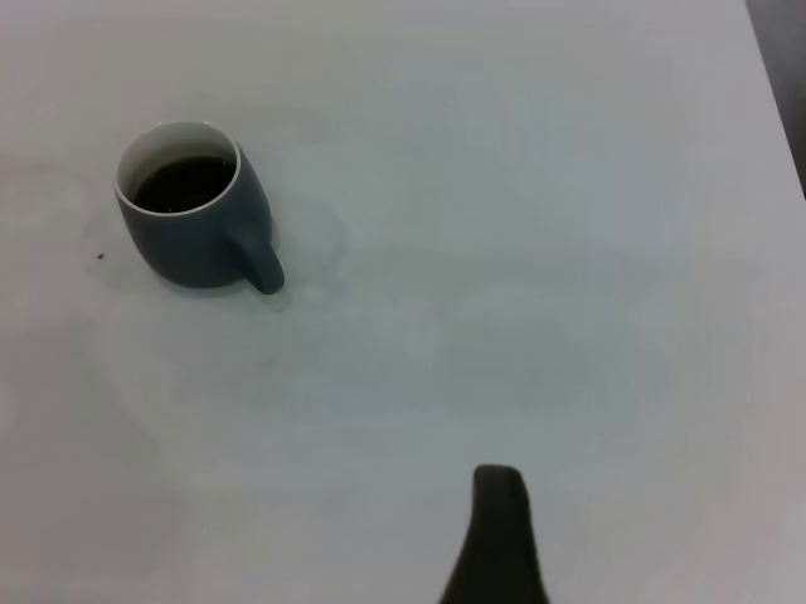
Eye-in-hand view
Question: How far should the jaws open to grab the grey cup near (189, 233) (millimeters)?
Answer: 94 mm

